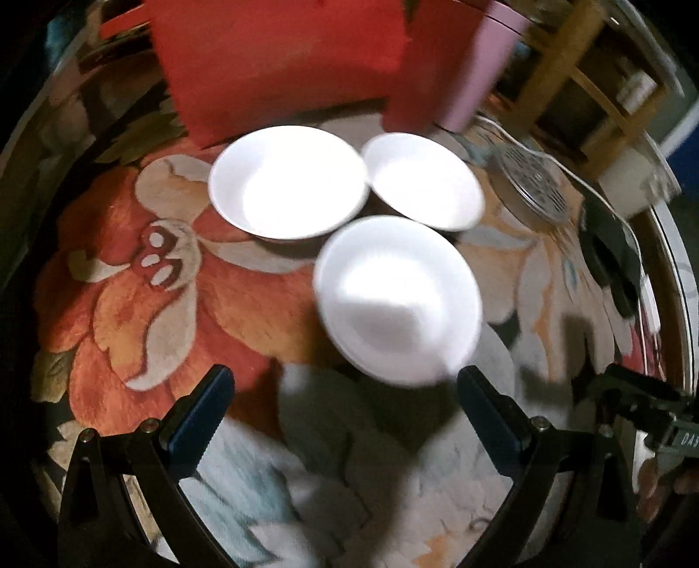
Prompt: In this picture, how far from the camera is point (280,186)? Roughly is fine. Use a full sentence.
Response: Looking through the camera, point (280,186) is about 205 millimeters away.

Prompt: In terms of depth, which comes first from the camera: point (172,206) or the flower-patterned rug at (144,297)? Use a full sentence.
Response: Between the flower-patterned rug at (144,297) and point (172,206), the nearer to the camera turns out to be the flower-patterned rug at (144,297).

Prompt: distance from camera to point (266,457)? Roughly is fine. Use a full sentence.
Response: In this image, the depth of point (266,457) is roughly 151 millimeters.

Prompt: Which of the two, point (537,388) or point (435,333), is further from the camera? Use a full sentence.
Response: As for point (537,388) and point (435,333), the farther away is point (537,388).

